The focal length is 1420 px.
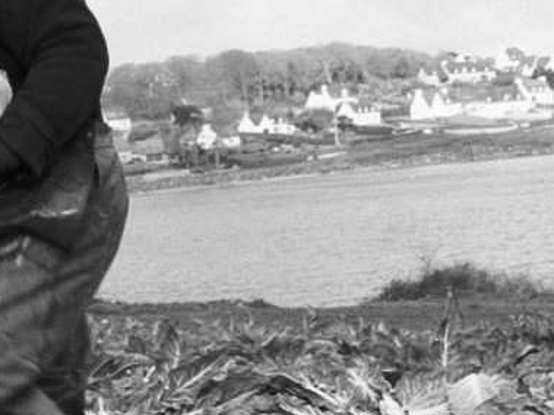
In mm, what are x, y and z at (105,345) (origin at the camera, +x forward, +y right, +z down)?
(6526, -781, 633)

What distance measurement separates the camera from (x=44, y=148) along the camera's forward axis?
9.04 feet

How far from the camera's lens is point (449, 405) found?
4.18 m

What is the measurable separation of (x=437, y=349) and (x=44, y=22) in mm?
2718

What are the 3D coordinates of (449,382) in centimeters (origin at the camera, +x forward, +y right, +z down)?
(445, 54, 55)

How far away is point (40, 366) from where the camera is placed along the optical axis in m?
2.89

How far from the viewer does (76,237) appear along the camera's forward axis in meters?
2.92

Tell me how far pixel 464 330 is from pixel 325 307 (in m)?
16.7

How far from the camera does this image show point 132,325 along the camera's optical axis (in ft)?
33.0

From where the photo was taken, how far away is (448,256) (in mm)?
33599

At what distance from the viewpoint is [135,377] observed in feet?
17.0

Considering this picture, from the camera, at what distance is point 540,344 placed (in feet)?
21.2

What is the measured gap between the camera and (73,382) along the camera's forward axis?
3.16 m

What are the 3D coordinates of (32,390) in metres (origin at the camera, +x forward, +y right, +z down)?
(2.88, -0.49, 0.37)

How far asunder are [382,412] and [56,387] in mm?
1472

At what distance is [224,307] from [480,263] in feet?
34.1

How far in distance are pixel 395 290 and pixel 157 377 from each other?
797 inches

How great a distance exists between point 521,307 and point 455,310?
1377 cm
